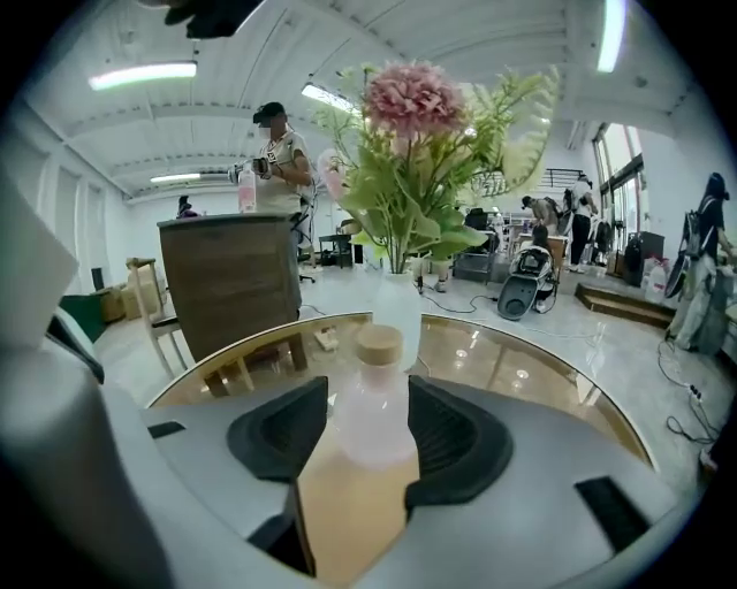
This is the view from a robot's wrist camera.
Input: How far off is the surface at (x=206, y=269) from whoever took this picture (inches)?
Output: 18.3 in.
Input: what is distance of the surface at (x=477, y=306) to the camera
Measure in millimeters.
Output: 1481 mm.
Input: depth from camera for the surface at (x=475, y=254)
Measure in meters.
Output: 2.387 m.
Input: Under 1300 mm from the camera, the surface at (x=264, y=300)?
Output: Yes.
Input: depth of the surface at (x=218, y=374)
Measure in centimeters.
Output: 23.1 cm.
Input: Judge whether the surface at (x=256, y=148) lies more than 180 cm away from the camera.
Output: Yes.
